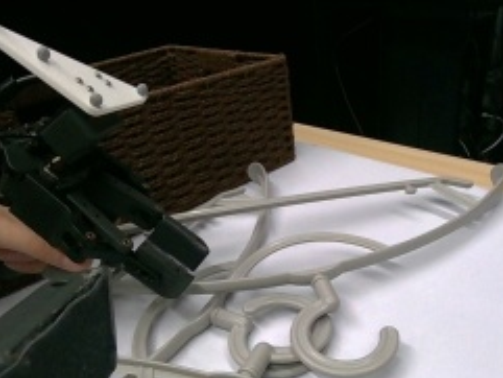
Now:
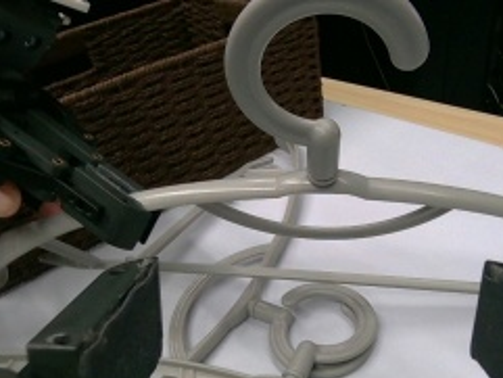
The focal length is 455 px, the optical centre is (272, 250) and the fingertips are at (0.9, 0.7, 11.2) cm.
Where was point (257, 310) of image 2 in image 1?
[219, 318]
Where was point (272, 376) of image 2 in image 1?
[227, 373]
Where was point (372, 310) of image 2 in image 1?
[328, 318]
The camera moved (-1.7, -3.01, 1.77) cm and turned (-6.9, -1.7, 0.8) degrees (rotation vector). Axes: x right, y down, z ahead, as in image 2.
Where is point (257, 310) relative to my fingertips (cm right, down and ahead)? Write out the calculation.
Same point in image 1: (219, 318)
Lens distortion: small
Without the rotation = (219, 318) rotated by (6.9, 1.7, -0.8) degrees = (234, 263)
Parallax in y = 263 - 310 = -47 px
Pixels from centre = 263 - 250 = 13 px
Depth = (focal length * move down - pixels from centre * move ahead) / parallax = (455 * (-3.01) - 13 * 1.77) / (-47) = (-1369.55 - 23.01) / (-47) = -1392.56 / (-47) = 29.6 cm
Right of the camera = (x - centre x) * depth / focal length = (257 - 272) * 29.6 / 455 = -1.0 cm
Down from the camera = (y - centre y) * depth / focal length = (310 - 250) * 29.6 / 455 = 3.9 cm
From the fingertips = (right, down, depth) - fingertips = (-1.0, 3.9, 29.6) - (0.9, 0.7, 11.2) = (-1.9, 3.2, 18.4) cm
Between the fingers? no
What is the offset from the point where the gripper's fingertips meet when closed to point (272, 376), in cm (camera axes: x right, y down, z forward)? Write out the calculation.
Same point in image 1: (227, 373)
Lens distortion: small
Without the rotation = (227, 373) rotated by (6.9, 1.7, -0.8) degrees = (243, 316)
Parallax in y = 316 - 376 = -60 px
Pixels from centre = 316 - 250 = 66 px
Depth = (focal length * move down - pixels from centre * move ahead) / parallax = (455 * (-3.01) - 66 * 1.77) / (-60) = (-1369.55 - 116.82) / (-60) = -1486.37 / (-60) = 24.8 cm
Right of the camera = (x - centre x) * depth / focal length = (272 - 272) * 24.8 / 455 = 0.0 cm
Down from the camera = (y - centre y) * depth / focal length = (376 - 250) * 24.8 / 455 = 6.9 cm
From the fingertips = (right, down, depth) - fingertips = (0.0, 6.9, 24.8) - (0.9, 0.7, 11.2) = (-0.9, 6.2, 13.6) cm
Between the fingers? no
